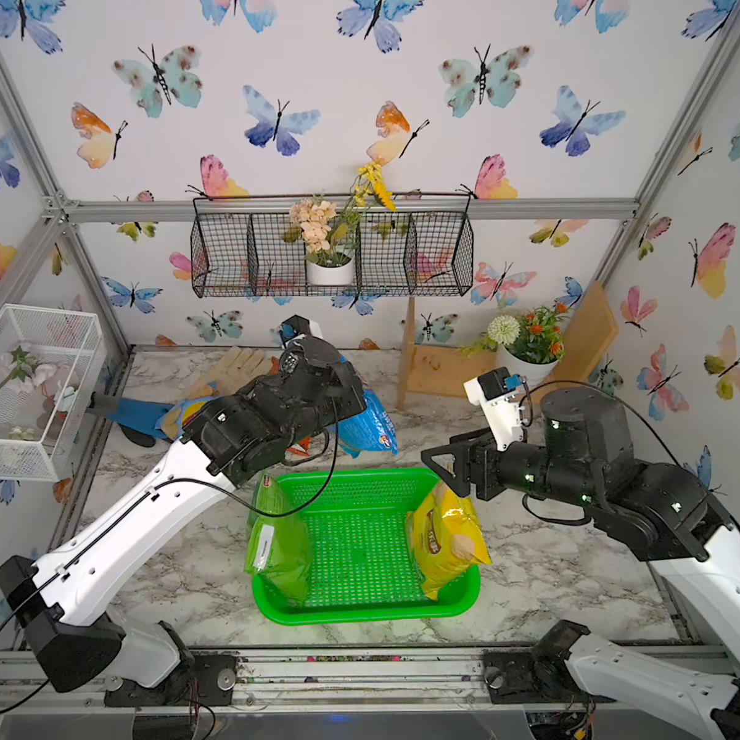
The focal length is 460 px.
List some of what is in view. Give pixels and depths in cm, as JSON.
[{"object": "pink artificial flower stem", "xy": [24, 374], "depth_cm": 75.8}, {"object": "white pot beige flowers", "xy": [326, 264], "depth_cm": 93.3}, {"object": "white wire mesh box", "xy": [20, 411], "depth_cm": 72.7}]
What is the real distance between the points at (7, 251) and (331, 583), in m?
0.844
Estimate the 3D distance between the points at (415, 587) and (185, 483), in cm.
58.3
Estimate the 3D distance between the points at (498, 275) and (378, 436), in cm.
63.2
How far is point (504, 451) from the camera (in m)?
0.538
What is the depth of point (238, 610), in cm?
82.8
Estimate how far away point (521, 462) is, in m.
0.519
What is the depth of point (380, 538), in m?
0.910
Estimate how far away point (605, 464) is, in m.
0.436
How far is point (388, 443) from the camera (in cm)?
68.1
